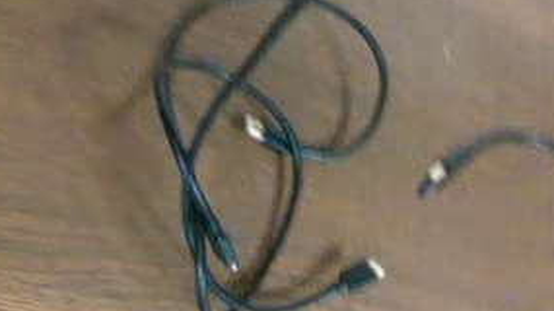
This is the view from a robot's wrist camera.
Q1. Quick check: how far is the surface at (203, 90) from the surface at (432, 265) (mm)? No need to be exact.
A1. ~209mm

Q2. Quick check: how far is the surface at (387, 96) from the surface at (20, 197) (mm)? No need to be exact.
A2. ~274mm

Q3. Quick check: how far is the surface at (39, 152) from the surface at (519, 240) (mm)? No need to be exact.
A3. ~375mm

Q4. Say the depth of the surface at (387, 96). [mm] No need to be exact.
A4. ~478mm

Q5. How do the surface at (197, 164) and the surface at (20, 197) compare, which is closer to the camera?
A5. The surface at (20, 197)

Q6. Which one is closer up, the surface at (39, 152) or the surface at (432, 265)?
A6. The surface at (39, 152)

